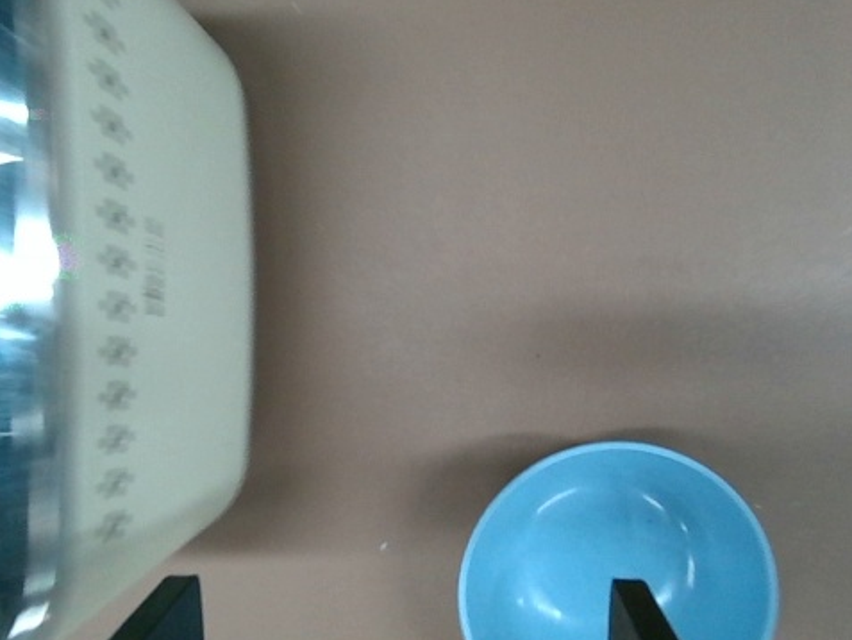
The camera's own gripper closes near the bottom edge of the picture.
What distance along the pointing axis separates the jaws from the blue bowl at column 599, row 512? A rough figure will do. Reply in plain English.
Answer:
16 centimetres more.
Is the gripper pointing at the blue bowl tightly enough, meaning within 3.7 centimetres? (yes/no)
Answer:
No
